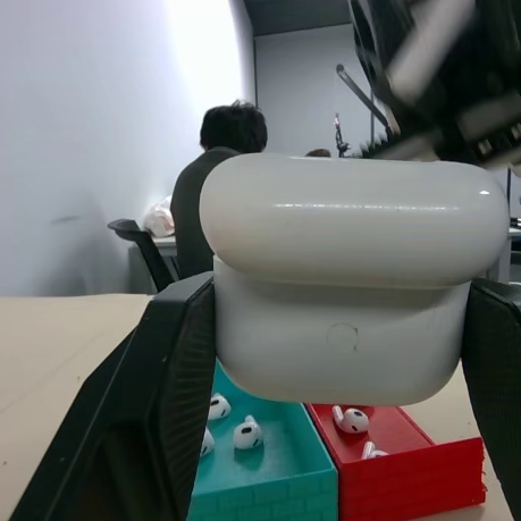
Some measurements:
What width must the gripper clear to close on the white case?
50 millimetres.
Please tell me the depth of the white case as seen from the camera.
84 millimetres.
